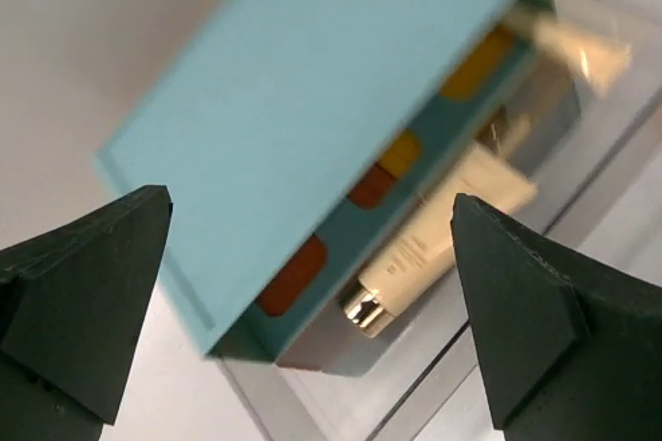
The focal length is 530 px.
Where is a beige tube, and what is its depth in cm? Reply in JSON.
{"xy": [416, 259], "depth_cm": 33.9}
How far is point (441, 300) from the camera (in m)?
0.51
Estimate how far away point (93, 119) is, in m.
0.57
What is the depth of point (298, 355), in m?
0.41
